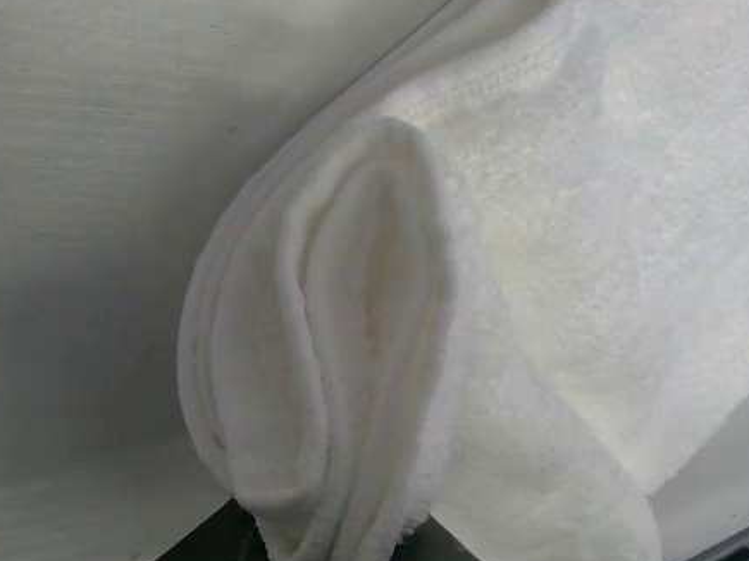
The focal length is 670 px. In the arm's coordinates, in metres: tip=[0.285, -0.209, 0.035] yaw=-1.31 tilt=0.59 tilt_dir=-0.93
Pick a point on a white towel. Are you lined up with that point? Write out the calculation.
White towel: at (326, 355)
Where the gripper would land: (284, 388)
Gap right in the picture ≈ -0.008 m, ignoring height (the point only appears right of the landing spot because of the viewpoint)
Gap up in the picture ≈ 0.038 m
Picture right, in the arm's axes = (cos(yaw), sin(yaw)) = (cos(-1.31), sin(-1.31)) = (0.258, -0.966)
Picture up, in the arm's axes = (-sin(yaw), cos(yaw)) = (0.966, 0.258)
Move = gap right · picture right + gap up · picture up = -0.008 · (0.258, -0.966) + 0.038 · (0.966, 0.258) = (0.035, 0.018) m
Target = tip + move = (0.285, -0.209) + (0.035, 0.018) = (0.320, -0.191) m
Distance to move = √(0.035² + 0.018²) = 0.039 m
Lined up (within 0.02 m)? 0.039 ≥ 0.02, so no
